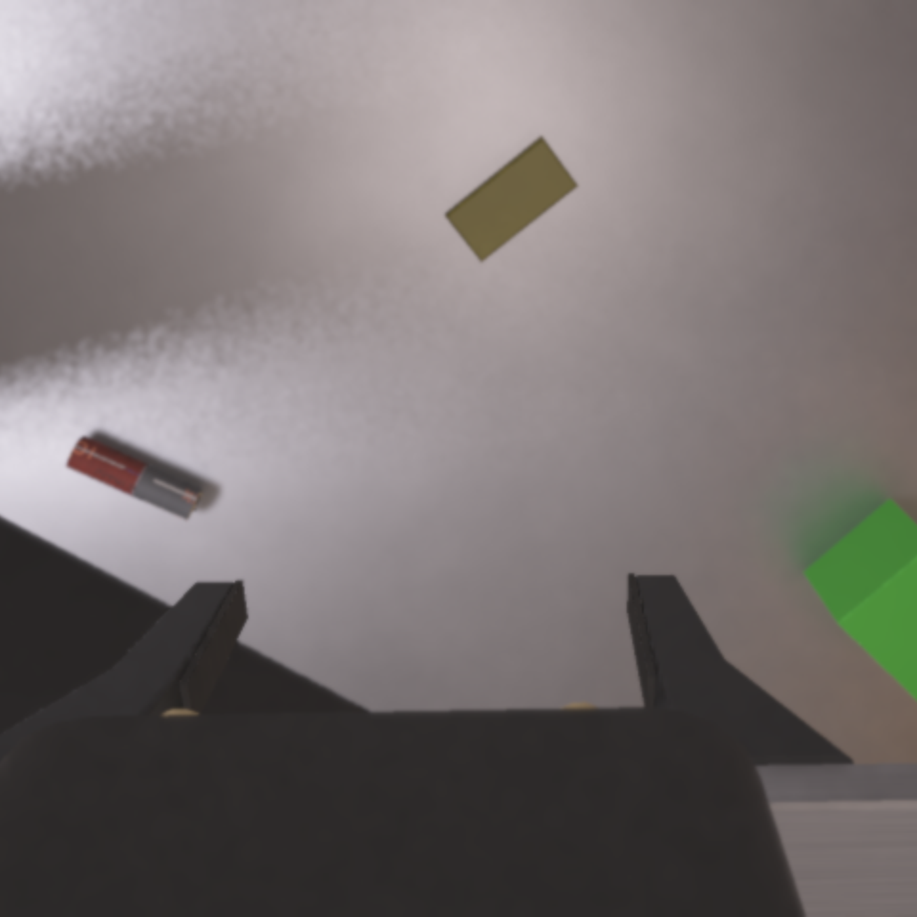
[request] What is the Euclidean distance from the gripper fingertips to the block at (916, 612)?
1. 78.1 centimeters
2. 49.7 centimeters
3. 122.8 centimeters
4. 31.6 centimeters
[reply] 4
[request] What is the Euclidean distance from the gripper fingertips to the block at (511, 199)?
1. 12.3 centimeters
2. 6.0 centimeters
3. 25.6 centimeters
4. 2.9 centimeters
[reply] 3
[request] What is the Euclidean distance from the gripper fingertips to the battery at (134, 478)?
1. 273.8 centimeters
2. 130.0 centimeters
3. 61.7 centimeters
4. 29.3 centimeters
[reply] 4
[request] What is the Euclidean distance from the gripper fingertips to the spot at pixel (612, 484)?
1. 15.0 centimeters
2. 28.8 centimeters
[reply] 2
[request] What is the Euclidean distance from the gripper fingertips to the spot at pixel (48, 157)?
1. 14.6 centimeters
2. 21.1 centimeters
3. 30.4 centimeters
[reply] 3
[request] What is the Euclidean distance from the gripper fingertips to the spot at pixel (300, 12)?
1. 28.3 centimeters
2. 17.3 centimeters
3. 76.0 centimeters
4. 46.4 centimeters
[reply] 1
